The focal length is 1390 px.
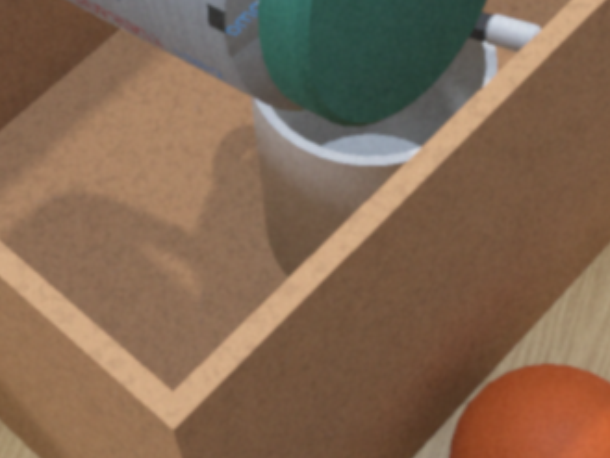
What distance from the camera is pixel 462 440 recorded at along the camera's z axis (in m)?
0.401

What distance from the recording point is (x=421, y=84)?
1.128ft

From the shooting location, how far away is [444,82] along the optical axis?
45.4 centimetres

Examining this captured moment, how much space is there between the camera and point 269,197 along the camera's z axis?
44.2 cm

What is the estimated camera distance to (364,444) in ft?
1.269

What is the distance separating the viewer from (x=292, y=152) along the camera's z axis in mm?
399

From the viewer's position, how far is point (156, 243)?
483 mm
